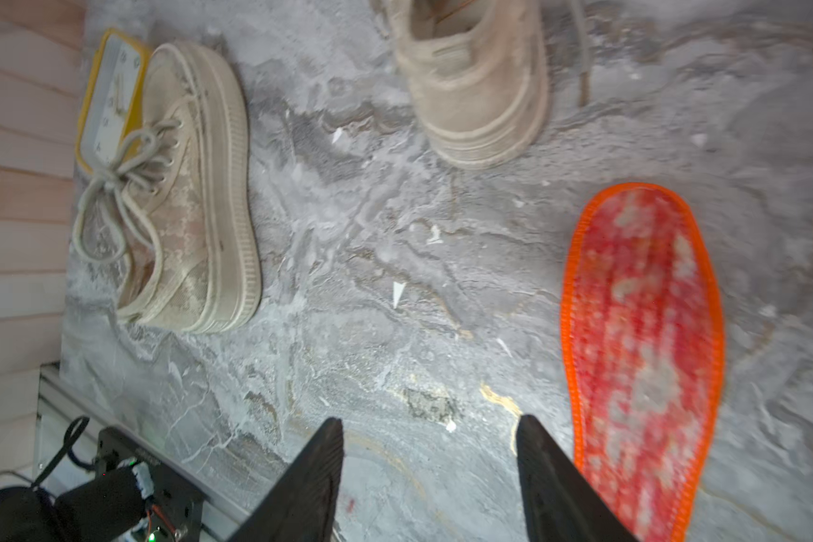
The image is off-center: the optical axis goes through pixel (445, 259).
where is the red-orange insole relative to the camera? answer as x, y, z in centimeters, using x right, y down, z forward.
(11.2, 2.7, 16.9)
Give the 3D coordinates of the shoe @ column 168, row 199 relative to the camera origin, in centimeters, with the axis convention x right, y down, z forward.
(-20.8, -4.1, 25.1)
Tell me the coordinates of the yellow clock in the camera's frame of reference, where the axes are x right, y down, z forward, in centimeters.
(-34.5, -15.3, 34.0)
